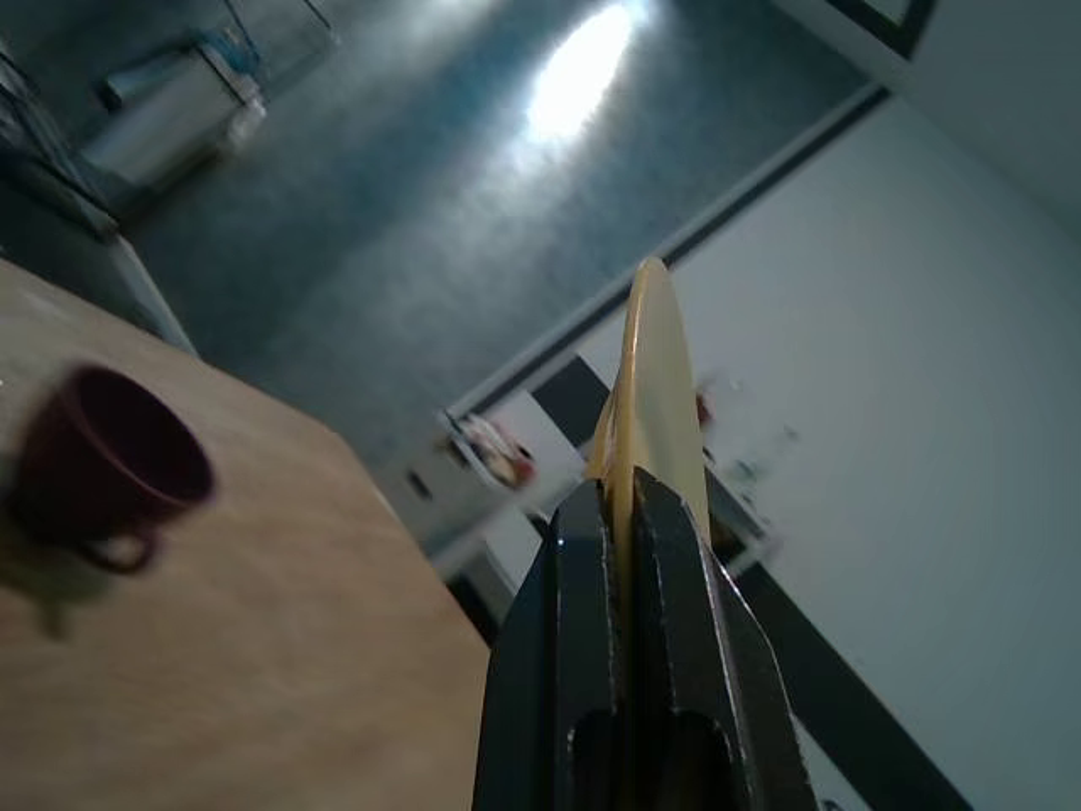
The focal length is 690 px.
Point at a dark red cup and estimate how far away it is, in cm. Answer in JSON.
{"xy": [103, 467], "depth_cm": 31.6}
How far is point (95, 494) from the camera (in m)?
0.32
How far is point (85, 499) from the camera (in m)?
0.32
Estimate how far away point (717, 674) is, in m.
0.07
